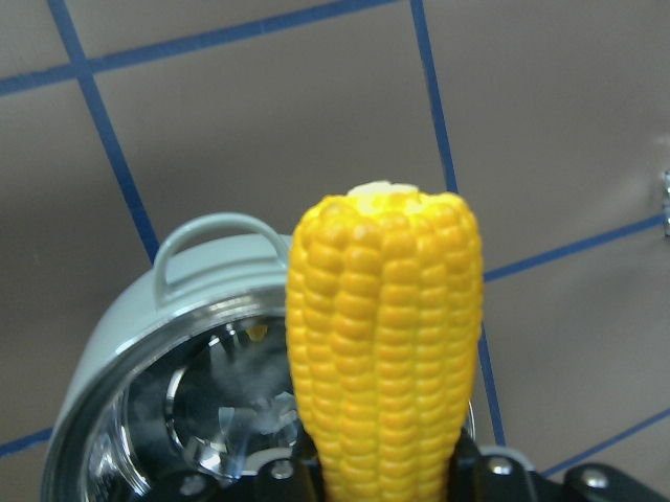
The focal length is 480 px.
> If I'm looking through this camera, how far away is the surface at (582, 450)? Use cm.
50.7
> Distance of the surface at (422, 469) relative to the surface at (483, 168)? Use cm.
32.7
> What's the camera-distance offset of the surface at (5, 242) beyond the surface at (422, 469)? Use cm.
20.7
> Need the farther of the surface at (388, 277) and the surface at (8, 159) from the camera.
surface at (8, 159)
> What distance separates the surface at (225, 181) from the camera? Use cm.
35.3
> Estimate how far the surface at (5, 242) lies from the surface at (225, 181) in the physical scene. Use cm.
15.1
